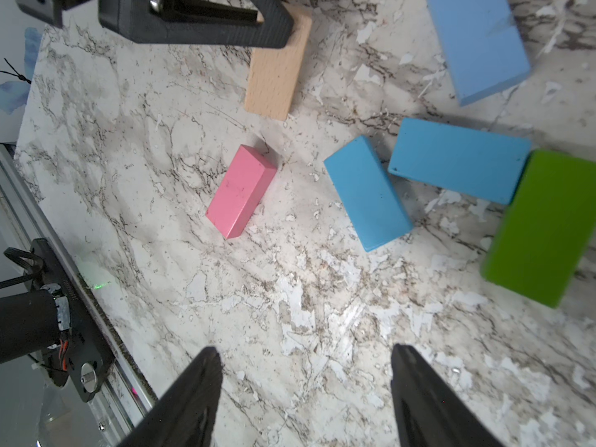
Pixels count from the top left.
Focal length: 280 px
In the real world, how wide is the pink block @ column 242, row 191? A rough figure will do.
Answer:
Maybe 3 cm.
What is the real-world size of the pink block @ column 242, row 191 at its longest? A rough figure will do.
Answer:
Looks like 6 cm.
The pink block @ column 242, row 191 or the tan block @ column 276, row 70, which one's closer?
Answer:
The tan block, by the look of it.
